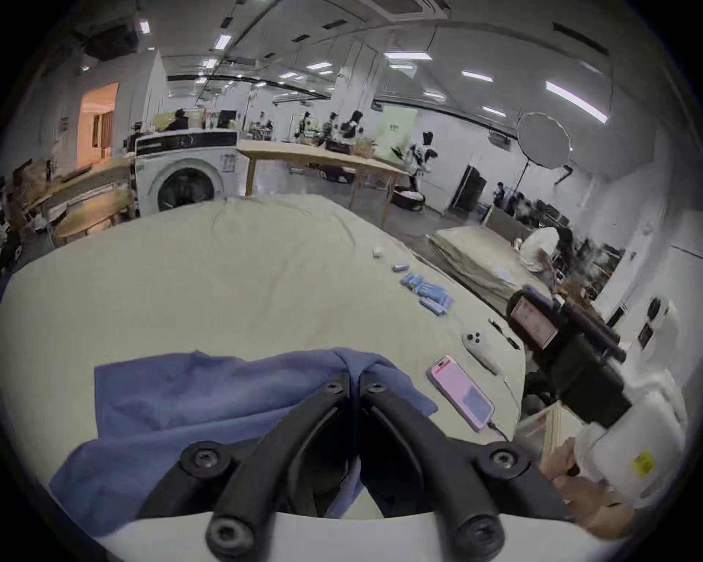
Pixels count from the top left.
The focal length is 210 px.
<question>Let me know the depth of the point at column 432, row 184.
a. 13.4 ft
b. 20.3 ft</question>
<answer>a</answer>
<question>Is the distance from the camera to the point at column 370, row 166 smaller than the distance from the camera to the point at column 274, row 171?
a. No
b. Yes</question>
<answer>b</answer>
<question>depth of the point at column 436, row 189
a. 21.4 ft
b. 13.4 ft</question>
<answer>b</answer>
<question>Is the point at column 276, row 159 more than 6 ft from where the picture was taken?
a. No
b. Yes</question>
<answer>a</answer>
<question>Please report the distance between the lens and the point at column 434, row 219.
a. 12.2 ft
b. 24.4 ft</question>
<answer>a</answer>
